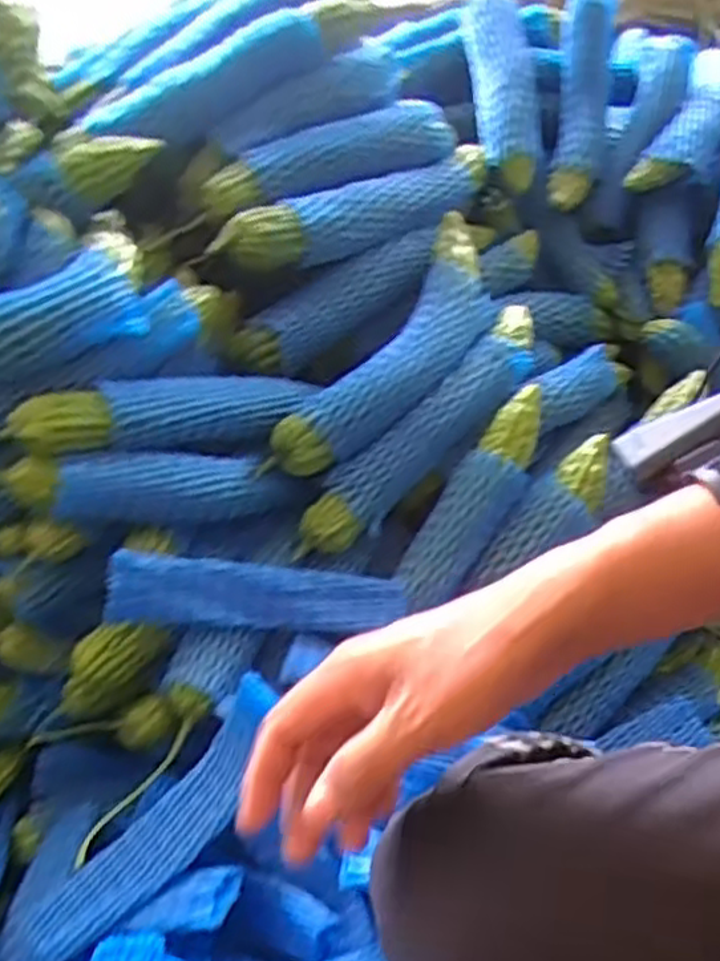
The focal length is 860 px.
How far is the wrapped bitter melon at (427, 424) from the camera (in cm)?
78.3
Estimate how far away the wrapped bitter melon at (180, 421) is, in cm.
69.7
